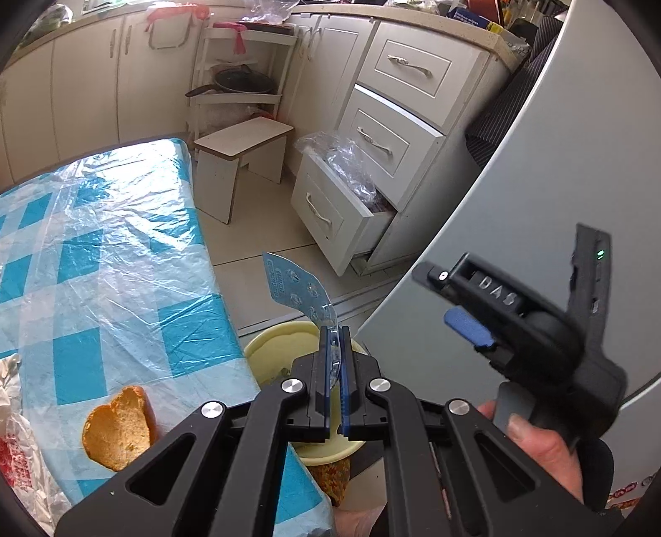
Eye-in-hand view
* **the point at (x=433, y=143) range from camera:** 46 centimetres
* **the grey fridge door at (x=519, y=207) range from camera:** 25 centimetres
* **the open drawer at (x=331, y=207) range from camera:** 65 centimetres
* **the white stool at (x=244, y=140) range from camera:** 70 centimetres
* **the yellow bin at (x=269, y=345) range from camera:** 38 centimetres
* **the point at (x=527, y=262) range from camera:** 26 centimetres
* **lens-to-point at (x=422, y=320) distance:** 42 centimetres
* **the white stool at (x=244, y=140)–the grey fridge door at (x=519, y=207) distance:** 75 centimetres
